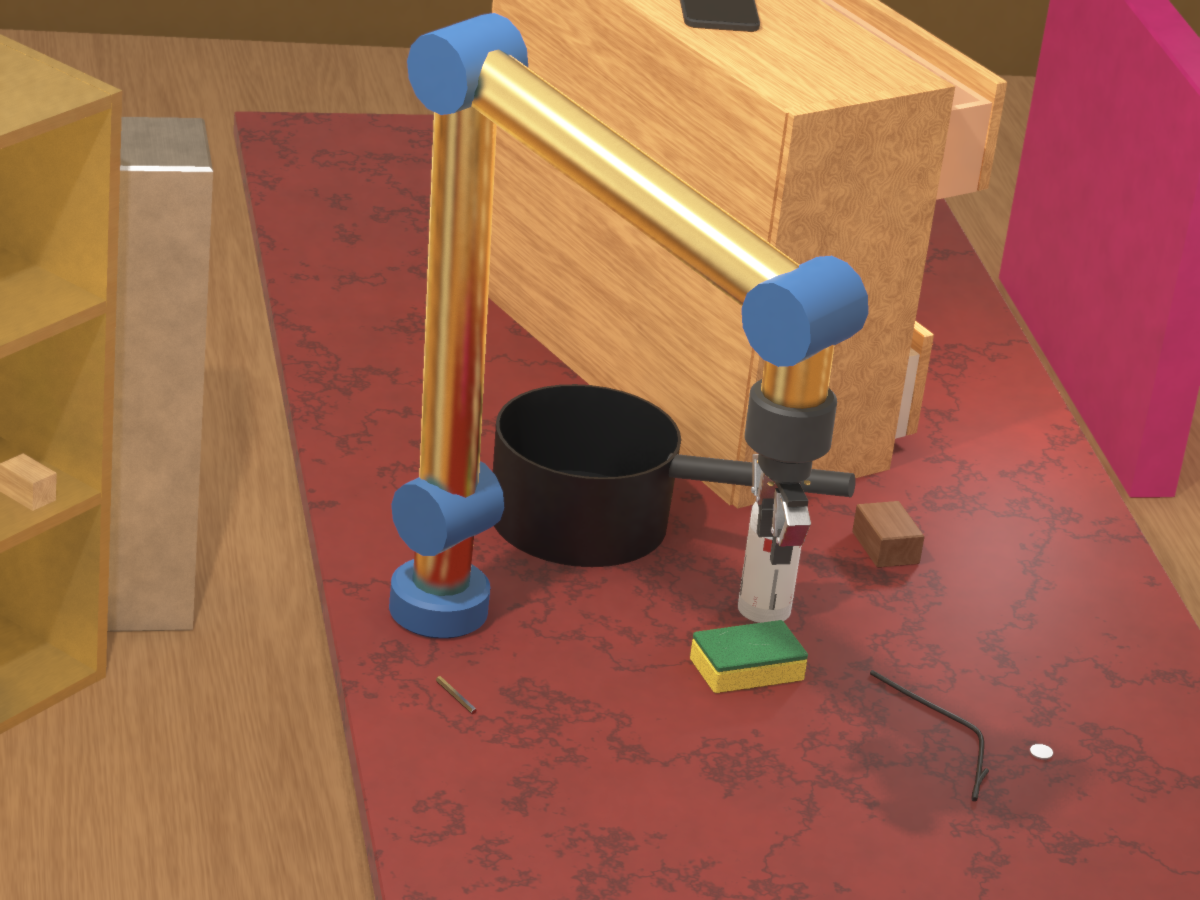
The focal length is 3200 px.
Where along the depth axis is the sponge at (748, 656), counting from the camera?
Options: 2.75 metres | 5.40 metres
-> 2.75 metres
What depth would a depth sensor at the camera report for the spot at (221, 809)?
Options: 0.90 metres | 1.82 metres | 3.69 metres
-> 3.69 metres
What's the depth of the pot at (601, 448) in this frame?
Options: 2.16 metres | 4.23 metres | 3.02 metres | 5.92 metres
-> 3.02 metres
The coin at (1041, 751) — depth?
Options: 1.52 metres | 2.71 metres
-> 2.71 metres
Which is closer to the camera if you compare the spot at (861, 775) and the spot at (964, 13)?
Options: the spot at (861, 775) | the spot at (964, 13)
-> the spot at (861, 775)
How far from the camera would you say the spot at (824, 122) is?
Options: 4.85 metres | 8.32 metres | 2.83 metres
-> 2.83 metres
